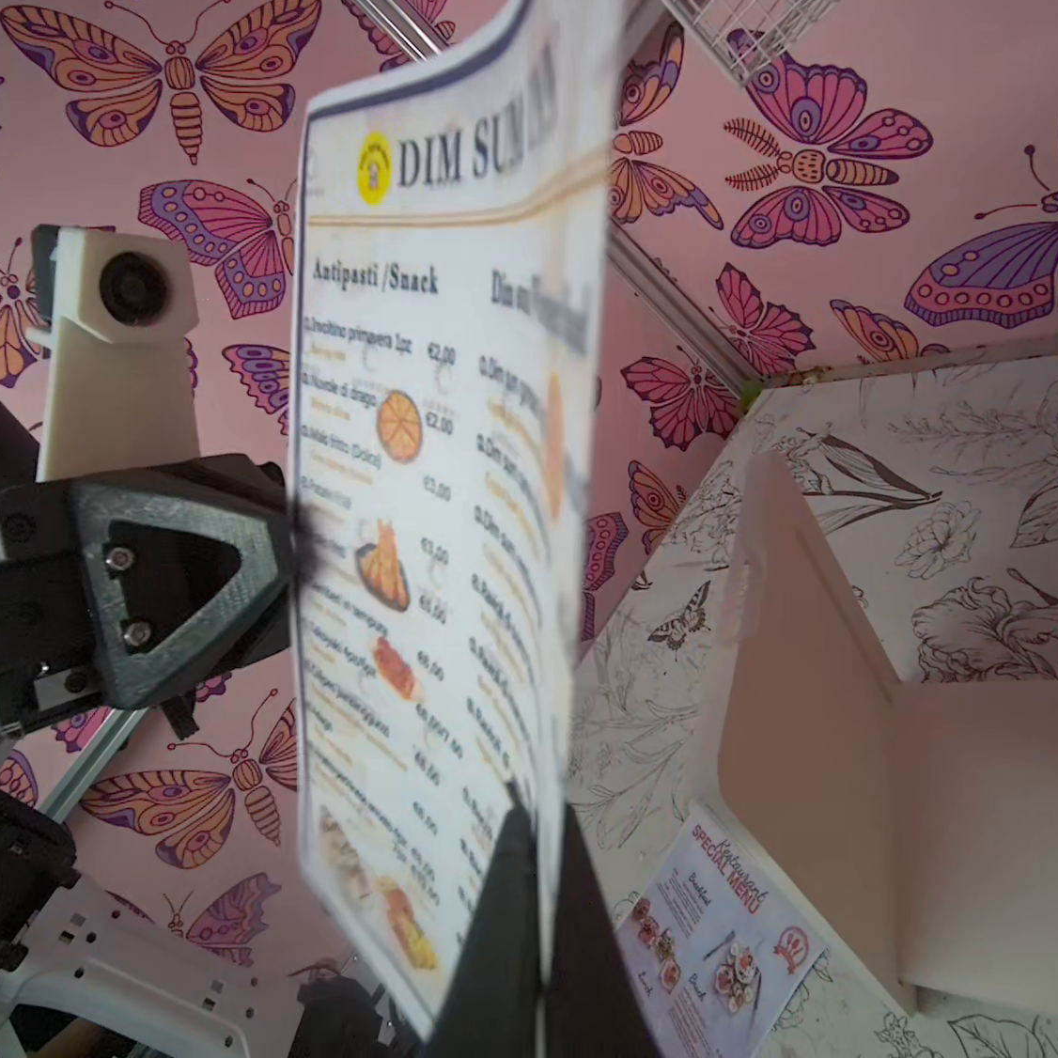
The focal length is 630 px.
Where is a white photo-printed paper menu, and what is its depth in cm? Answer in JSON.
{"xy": [723, 946], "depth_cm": 41.2}
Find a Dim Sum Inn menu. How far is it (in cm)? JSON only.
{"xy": [454, 155], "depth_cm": 10.7}
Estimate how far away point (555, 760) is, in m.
0.082
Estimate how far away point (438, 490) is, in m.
0.122
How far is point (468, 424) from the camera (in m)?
0.111
